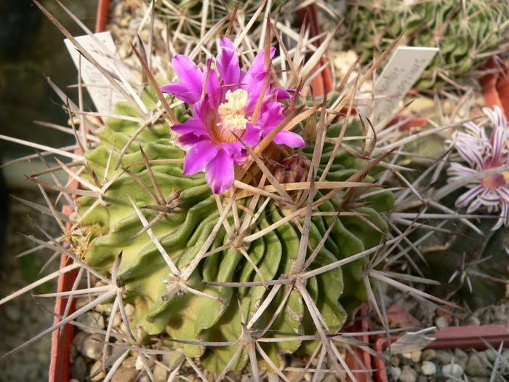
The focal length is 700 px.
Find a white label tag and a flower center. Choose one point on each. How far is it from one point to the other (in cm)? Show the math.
White label tag: pixel (93, 74), depth: about 20.2 cm
Flower center: pixel (232, 116), depth: about 14.1 cm
Gap across the image: about 4.6 cm
Depth gap = 20.2 - 14.1 = 6.1 cm
Straight-line distance = sqrt(gap across the image^2 + depth gap^2) = sqrt(4.6^2 + 6.1^2) = 7.6 cm
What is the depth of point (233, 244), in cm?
14.4
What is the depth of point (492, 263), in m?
0.208
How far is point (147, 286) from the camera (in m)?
0.156
